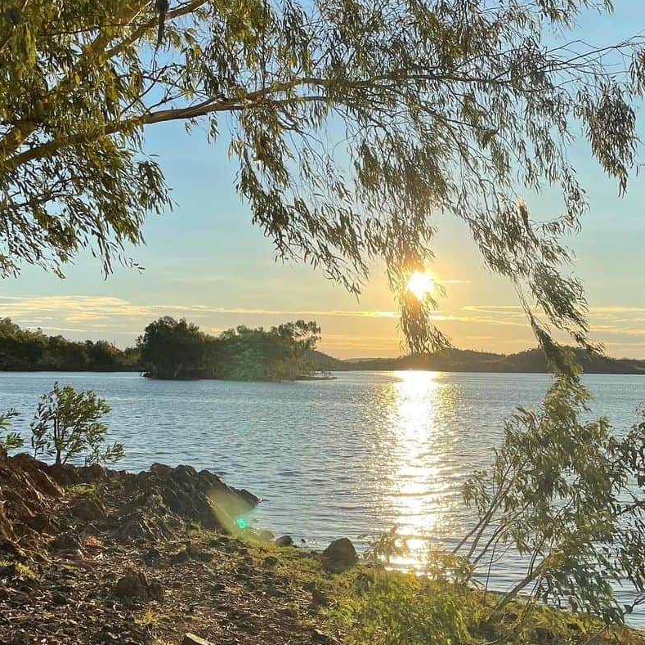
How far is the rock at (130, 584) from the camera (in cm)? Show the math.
Edge pixels: (113, 585), (148, 585)
Real size ≈ 27.3 cm
Apparent size = 148 - 113 = 35 px
Focal length ≈ 870 px
Distance from the camera = focal length * real size / apparent size = 870 * 27.3 / 35 = 678.6 cm
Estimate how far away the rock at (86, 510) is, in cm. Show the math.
Edge pixels: (71, 508), (104, 508)
Real size ≈ 36.6 cm
Apparent size = 104 - 71 = 33 px
Distance from the camera = focal length * real size / apparent size = 870 * 36.6 / 33 = 964.9 cm
